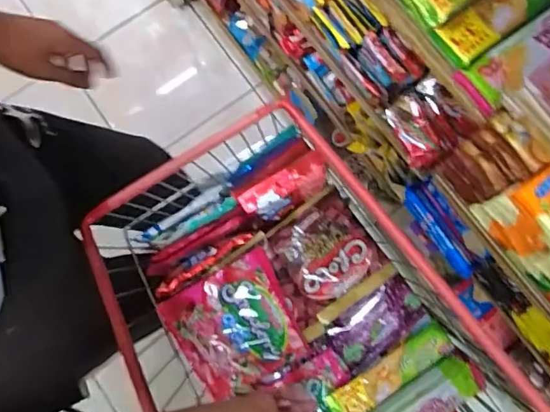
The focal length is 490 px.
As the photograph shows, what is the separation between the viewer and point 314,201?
77.2 centimetres

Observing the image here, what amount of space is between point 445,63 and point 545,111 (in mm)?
131

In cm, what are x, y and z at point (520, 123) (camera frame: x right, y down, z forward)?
(22.9, -7.8, 43.1)

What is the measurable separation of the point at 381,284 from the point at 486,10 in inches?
16.93

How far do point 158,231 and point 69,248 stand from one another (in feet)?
0.781

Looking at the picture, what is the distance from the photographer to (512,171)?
1.538 feet

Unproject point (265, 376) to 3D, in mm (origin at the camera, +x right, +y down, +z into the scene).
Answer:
(-12, 247, 728)

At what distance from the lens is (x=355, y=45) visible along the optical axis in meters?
0.696

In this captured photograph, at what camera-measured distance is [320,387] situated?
28.30 inches

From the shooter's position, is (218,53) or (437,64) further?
(218,53)

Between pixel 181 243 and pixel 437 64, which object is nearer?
pixel 437 64

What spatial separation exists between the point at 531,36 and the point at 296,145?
1.206ft

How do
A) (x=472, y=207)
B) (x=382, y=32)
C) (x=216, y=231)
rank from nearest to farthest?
(x=472, y=207), (x=382, y=32), (x=216, y=231)

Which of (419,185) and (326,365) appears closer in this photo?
(326,365)

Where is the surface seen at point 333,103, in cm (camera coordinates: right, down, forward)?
(12.3, -21.3, 100.2)

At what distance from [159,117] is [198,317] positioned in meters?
0.997

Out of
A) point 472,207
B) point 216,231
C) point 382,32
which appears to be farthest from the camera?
point 216,231

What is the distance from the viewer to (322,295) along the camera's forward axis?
736mm

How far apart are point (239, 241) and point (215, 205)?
0.301 ft

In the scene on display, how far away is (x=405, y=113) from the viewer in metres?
0.697

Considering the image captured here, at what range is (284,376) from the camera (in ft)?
2.388

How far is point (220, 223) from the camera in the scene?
0.786 metres

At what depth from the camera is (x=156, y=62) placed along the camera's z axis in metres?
1.606
